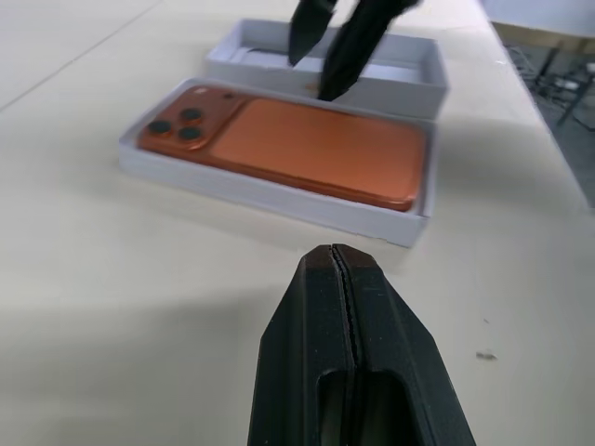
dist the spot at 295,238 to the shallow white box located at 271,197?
0.024 meters

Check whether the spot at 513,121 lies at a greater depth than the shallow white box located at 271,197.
yes

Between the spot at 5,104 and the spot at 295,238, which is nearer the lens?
the spot at 295,238

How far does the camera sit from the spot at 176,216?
0.191 meters

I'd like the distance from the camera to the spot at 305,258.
0.083 meters

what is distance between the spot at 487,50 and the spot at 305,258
0.426 meters

